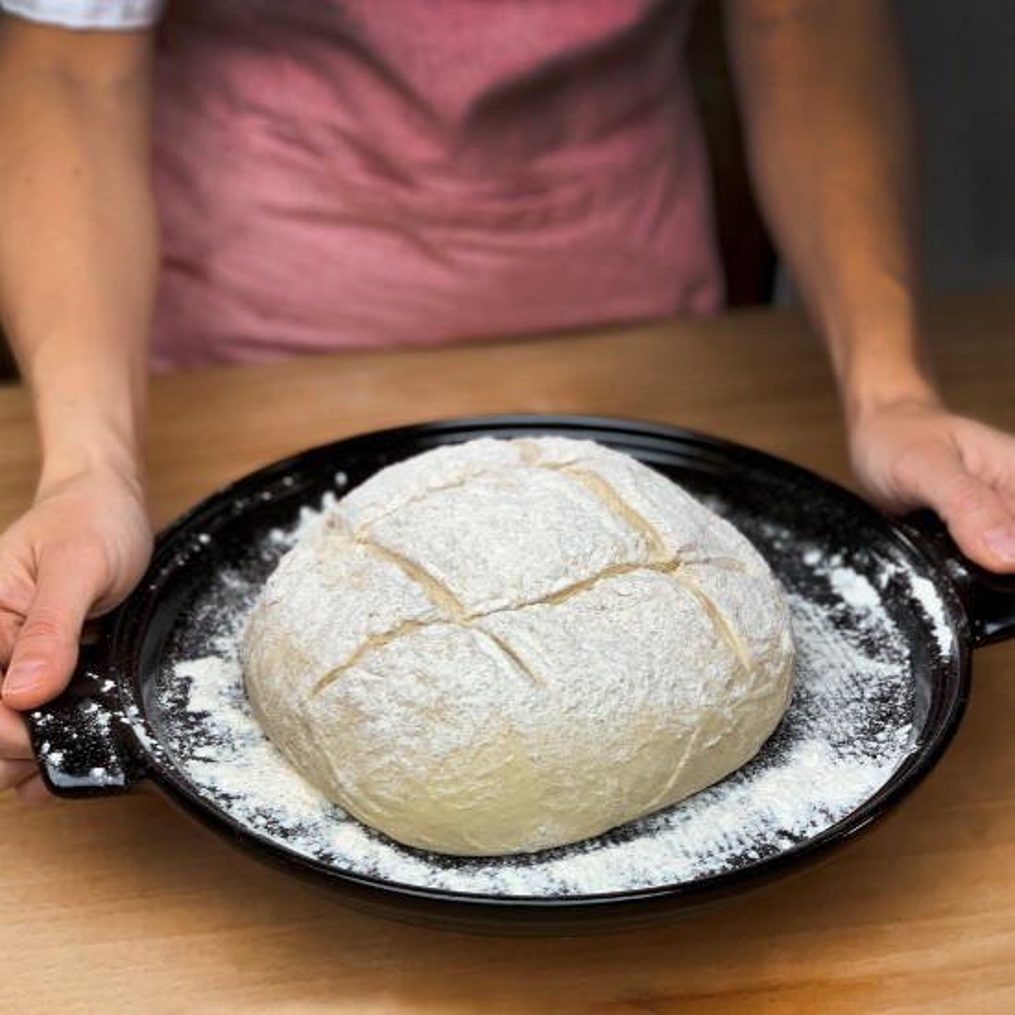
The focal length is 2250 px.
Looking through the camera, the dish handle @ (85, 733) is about 31.2 inches away.
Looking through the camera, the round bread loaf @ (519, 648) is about 31.7 inches away.
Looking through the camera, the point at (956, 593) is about 34.3 inches away.
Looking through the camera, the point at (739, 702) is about 32.4 inches away.
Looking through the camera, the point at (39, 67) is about 42.8 inches away.
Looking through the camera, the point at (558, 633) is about 31.9 inches away.
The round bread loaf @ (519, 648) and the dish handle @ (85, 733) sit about 6.1 inches from each other.
